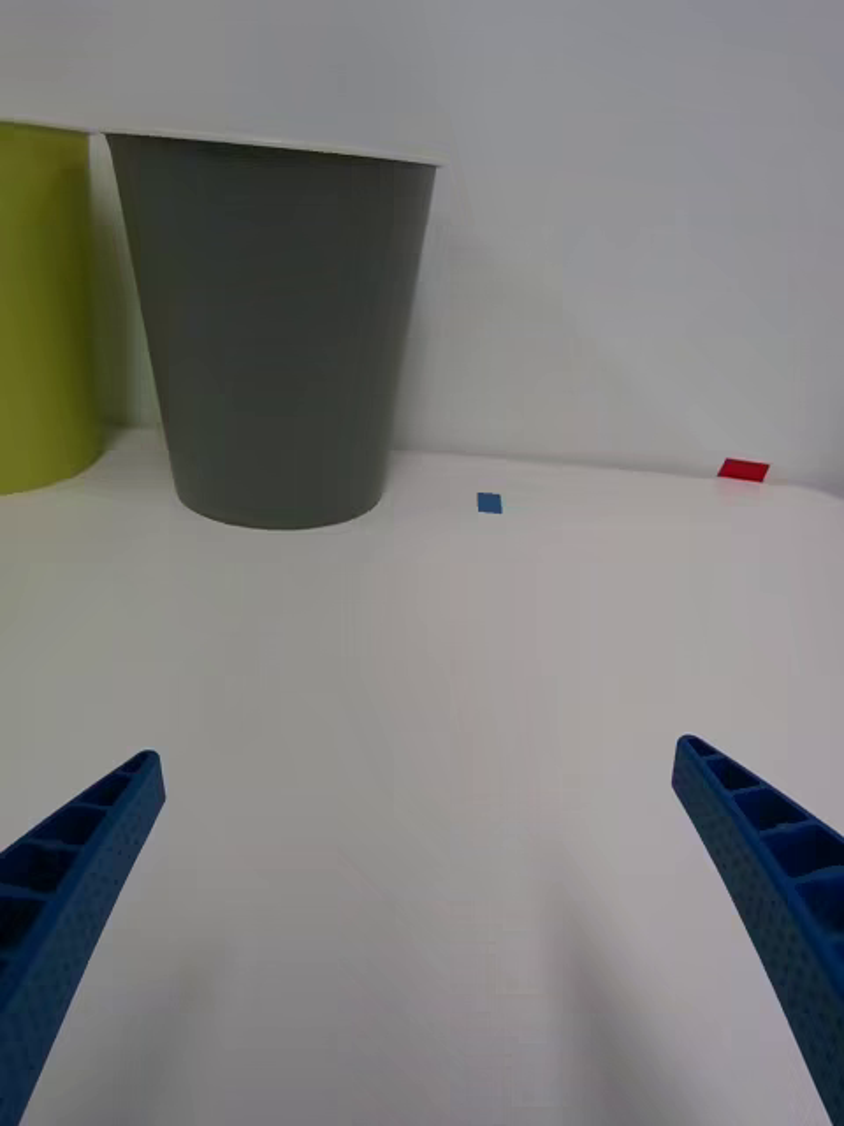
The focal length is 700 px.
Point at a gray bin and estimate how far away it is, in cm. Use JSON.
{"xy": [283, 336], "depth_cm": 40.1}
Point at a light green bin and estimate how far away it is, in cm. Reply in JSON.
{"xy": [39, 308], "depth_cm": 44.2}
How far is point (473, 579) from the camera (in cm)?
43.4
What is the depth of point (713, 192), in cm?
53.2
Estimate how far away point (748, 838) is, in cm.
11.0
